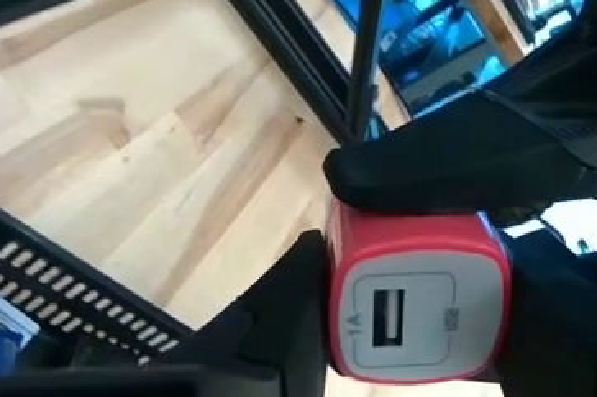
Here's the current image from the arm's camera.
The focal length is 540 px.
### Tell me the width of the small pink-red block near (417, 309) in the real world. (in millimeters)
29 mm

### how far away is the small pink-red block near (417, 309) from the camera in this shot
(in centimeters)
8.6 cm

